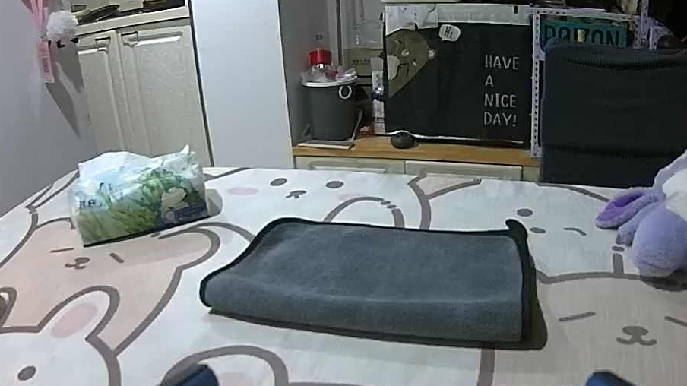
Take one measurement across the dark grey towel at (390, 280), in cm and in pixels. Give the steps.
True span ~ 30.1 cm
Edge pixels: (205, 278), (532, 283)
Span in pixels = sqrt((532 - 205)**2 + (283 - 278)**2) = 327 px
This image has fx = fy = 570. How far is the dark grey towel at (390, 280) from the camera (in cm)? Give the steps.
Distance = focal length * true span / span in pixels = 570 * 30.1 / 327 = 52.5 cm
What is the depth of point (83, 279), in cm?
56.6
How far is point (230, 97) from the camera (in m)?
2.359
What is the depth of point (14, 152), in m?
1.044
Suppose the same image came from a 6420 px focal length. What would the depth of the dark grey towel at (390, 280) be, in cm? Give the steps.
Distance = focal length * true span / span in pixels = 6420 * 30.1 / 327 = 591.0 cm
